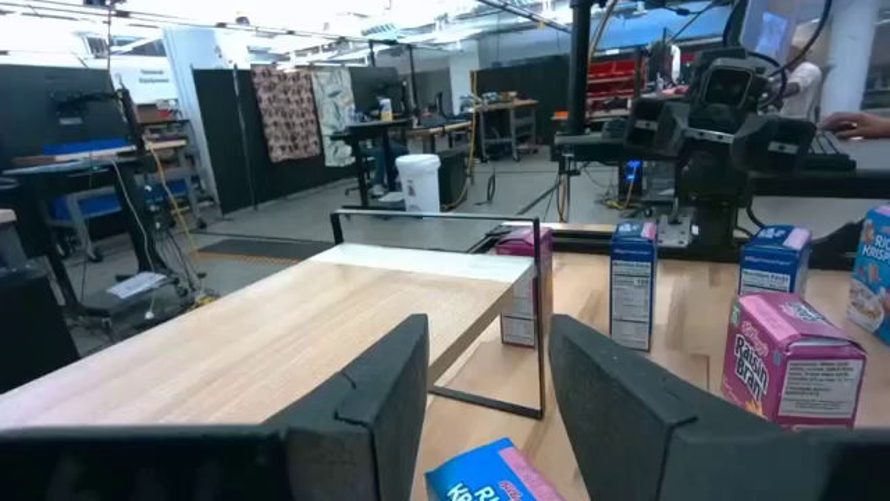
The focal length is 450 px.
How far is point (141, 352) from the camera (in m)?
0.26
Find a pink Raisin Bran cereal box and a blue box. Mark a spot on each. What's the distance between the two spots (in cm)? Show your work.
Pink Raisin Bran cereal box: pixel (793, 362), depth ~ 24.6 cm
Blue box: pixel (634, 248), depth ~ 44.5 cm
Offset in the image plane ~ 6.6 cm
Depth offset = 44.5 - 24.6 = 19.9 cm
Total distance = sqrt(offset in the image plane**2 + depth offset**2) = sqrt(6.6**2 + 19.9**2) = 21.0 cm
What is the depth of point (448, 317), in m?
0.27
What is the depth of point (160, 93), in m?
4.63
